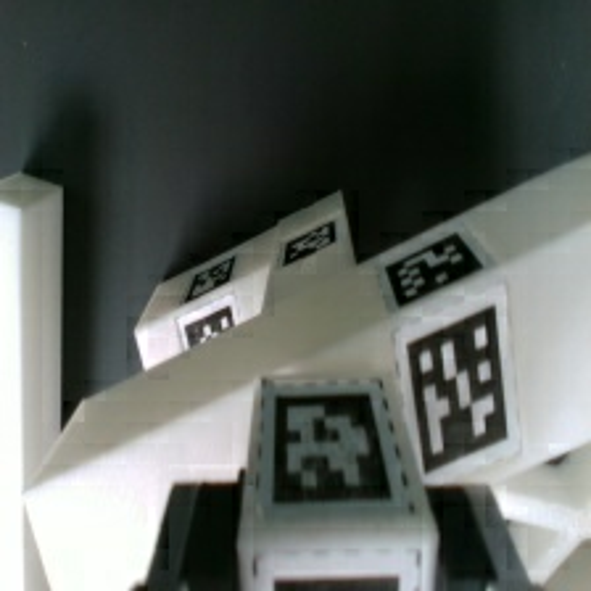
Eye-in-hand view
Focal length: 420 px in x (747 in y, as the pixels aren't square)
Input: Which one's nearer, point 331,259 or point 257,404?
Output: point 257,404
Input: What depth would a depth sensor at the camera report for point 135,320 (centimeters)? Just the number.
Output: 20.3
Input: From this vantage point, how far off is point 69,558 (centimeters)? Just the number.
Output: 11.4
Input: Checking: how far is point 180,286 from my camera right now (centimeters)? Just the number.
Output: 18.9
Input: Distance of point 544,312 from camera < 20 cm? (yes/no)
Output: yes
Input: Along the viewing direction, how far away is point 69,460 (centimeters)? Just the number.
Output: 11.4
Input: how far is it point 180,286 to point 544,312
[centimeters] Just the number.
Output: 14.4
